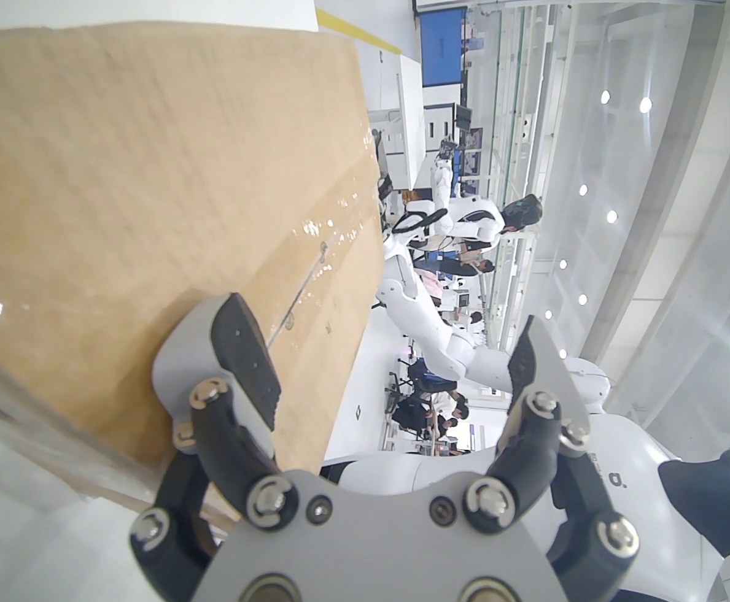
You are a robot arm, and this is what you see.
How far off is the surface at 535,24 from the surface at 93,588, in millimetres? ~9290mm
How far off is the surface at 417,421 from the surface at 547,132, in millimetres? ~7485mm
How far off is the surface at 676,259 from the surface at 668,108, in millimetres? ~3125mm
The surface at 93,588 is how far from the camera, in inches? That's 8in.
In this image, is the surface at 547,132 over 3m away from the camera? Yes
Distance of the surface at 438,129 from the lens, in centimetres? Approximately 265cm.
